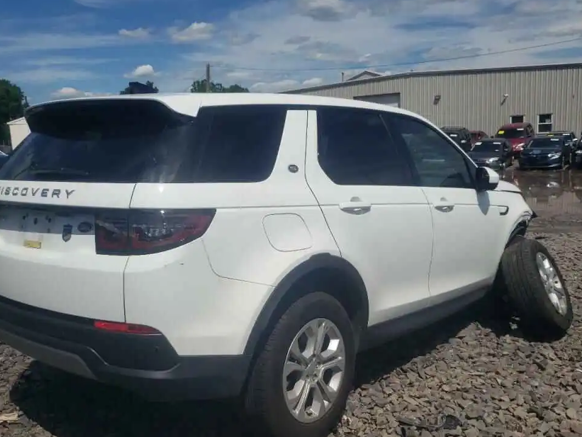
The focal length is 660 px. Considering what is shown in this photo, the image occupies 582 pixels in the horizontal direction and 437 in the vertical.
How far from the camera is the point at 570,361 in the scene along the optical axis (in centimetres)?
456

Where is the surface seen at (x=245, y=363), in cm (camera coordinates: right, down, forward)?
(-21, 66, 297)

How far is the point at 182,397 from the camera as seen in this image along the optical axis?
2.88 meters

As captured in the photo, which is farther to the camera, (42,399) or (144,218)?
(42,399)

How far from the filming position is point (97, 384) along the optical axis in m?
4.17

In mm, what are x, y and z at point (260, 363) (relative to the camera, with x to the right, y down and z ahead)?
(-143, 680, 3044)

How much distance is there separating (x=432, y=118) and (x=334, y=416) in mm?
44536

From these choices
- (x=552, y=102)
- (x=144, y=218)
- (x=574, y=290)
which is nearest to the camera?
(x=144, y=218)

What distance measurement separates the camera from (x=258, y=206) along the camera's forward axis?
120 inches

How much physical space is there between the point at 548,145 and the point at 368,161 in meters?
27.9

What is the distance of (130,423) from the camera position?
3.68 m

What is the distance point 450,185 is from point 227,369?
2387 millimetres

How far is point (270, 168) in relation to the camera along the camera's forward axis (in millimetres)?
3261

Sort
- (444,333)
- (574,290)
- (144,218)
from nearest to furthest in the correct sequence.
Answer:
(144,218)
(444,333)
(574,290)

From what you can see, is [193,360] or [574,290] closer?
[193,360]

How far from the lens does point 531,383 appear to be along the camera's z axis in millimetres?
4200

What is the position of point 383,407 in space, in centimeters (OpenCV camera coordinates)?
(55, 112, 387)

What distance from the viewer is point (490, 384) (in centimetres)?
418

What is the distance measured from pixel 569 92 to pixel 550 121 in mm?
2079

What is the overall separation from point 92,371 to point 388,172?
2127 mm

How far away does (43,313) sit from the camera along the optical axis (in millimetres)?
3092

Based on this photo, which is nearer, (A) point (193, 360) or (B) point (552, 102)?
(A) point (193, 360)

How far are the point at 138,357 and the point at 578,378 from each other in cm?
294
